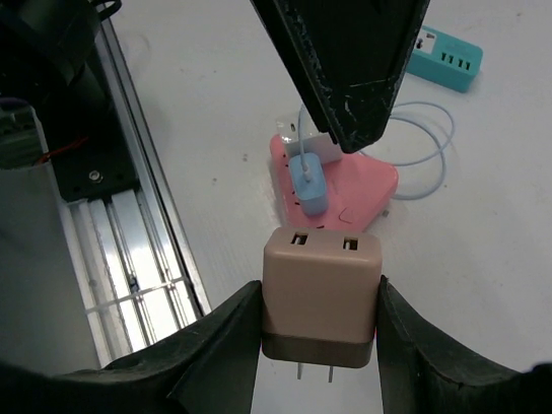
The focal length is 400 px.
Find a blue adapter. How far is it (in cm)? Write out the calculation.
Location: (442, 60)
Opposite edges: (437, 82), (454, 38)
Apparent size = √((454 - 437)² + (82 - 38)²) = 47 px
Real size ≈ 5.6 cm
Distance = focal length · real size / apparent size = 400 · 5.6 / 47 = 47.7 cm
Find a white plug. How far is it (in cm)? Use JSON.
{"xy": [319, 142], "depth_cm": 35.4}
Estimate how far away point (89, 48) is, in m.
0.335
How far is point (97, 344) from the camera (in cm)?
34.8
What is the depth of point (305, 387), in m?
0.362
